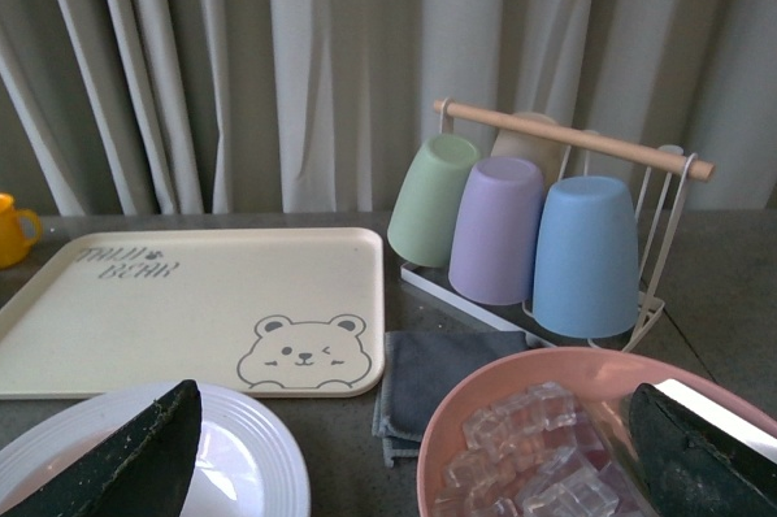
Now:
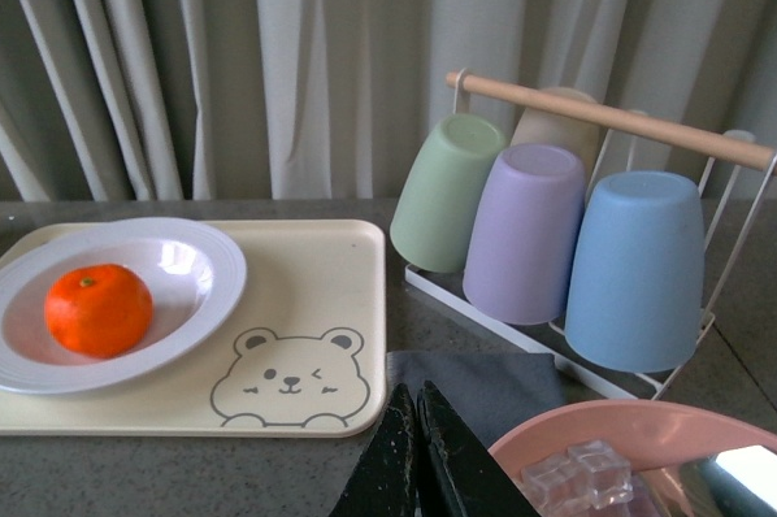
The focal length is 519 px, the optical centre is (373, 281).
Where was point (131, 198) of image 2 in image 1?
[157, 212]
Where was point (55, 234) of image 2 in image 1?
[93, 242]
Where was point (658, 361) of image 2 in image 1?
[602, 328]
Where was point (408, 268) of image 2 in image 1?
[403, 267]
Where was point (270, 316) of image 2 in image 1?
[285, 306]
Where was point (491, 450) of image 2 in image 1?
[461, 384]
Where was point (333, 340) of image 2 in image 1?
[339, 324]
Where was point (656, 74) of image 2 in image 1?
[616, 101]
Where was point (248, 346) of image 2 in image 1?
[267, 329]
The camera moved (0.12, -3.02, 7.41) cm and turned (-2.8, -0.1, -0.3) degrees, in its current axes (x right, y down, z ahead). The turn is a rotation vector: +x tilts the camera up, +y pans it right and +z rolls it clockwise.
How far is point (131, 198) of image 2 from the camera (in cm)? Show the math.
Same point in image 1: (157, 212)
Lens distortion: small
Without the rotation = (157, 212) rotated by (2.8, 0.1, 0.3) degrees = (157, 185)
Parallax in x = 157 - 131 = 26 px
Pixels from centre = 157 - 373 = -216 px
Depth = (focal length * move right - pixels from centre * move ahead) / parallax = (519 * 0.12 - (-216) * 7.41) / 26 = (62.28 - (-1600.56)) / 26 = 1662.84 / 26 = 64.0 cm
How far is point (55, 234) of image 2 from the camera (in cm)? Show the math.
Same point in image 1: (93, 242)
Lens distortion: small
Without the rotation = (93, 242) rotated by (2.8, 0.1, 0.3) degrees = (93, 215)
Parallax in x = 93 - 55 = 38 px
Pixels from centre = 93 - 373 = -280 px
Depth = (focal length * move right - pixels from centre * move ahead) / parallax = (519 * 0.12 - (-280) * 7.41) / 38 = (62.28 - (-2074.8)) / 38 = 2137.08 / 38 = 56.2 cm
